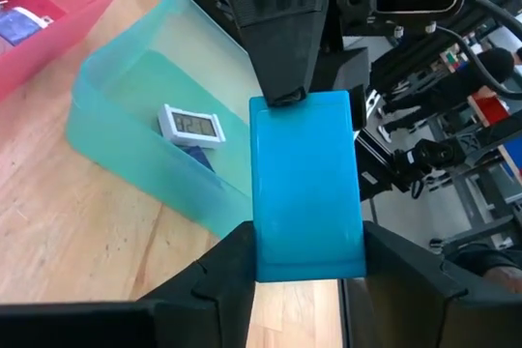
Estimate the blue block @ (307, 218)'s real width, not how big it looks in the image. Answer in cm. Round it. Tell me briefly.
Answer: The blue block @ (307, 218): about 3 centimeters.
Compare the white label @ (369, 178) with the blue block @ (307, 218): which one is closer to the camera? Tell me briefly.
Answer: Looks like the blue block.
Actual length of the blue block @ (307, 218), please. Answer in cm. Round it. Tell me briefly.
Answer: Approximately 6 centimeters.
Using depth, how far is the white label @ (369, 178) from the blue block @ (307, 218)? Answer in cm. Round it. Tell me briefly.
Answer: Around 61 centimeters, point to point.
